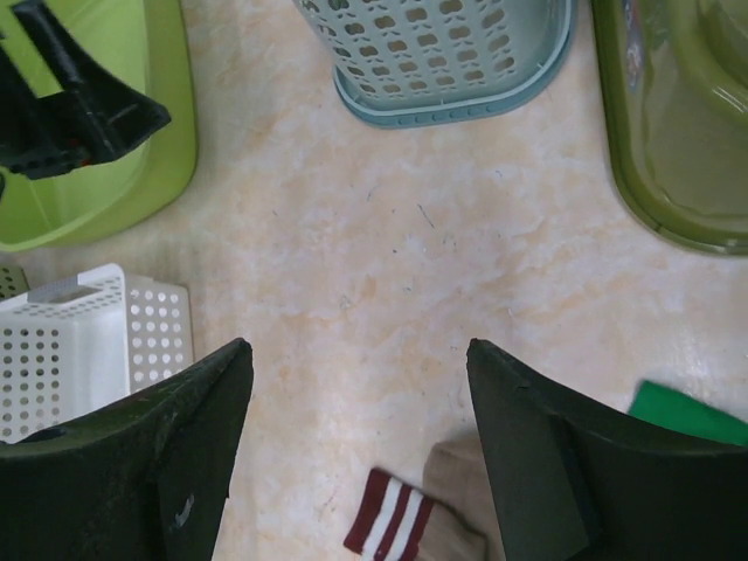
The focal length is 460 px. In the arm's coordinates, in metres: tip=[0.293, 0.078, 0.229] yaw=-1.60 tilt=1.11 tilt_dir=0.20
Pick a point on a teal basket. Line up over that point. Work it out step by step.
Teal basket: pixel (418, 63)
Where the gripper would land: (488, 359)
Gap right in the picture ≈ -0.027 m
Gap up in the picture ≈ 0.213 m
Picture right, in the arm's axes = (cos(yaw), sin(yaw)) = (cos(-1.60), sin(-1.60)) = (-0.029, -1.000)
Picture up, in the arm's axes = (-sin(yaw), cos(yaw)) = (1.000, -0.029)
Move = gap right × picture right + gap up × picture up = -0.027 × (-0.029, -1.000) + 0.213 × (1.000, -0.029) = (0.214, 0.021) m
Target = tip + move = (0.293, 0.078) + (0.214, 0.021) = (0.507, 0.099) m
Length of the move = √(0.214² + 0.021²) = 0.215 m
Lined up before moving (within 0.02 m)? 0.215 ≥ 0.02, so no
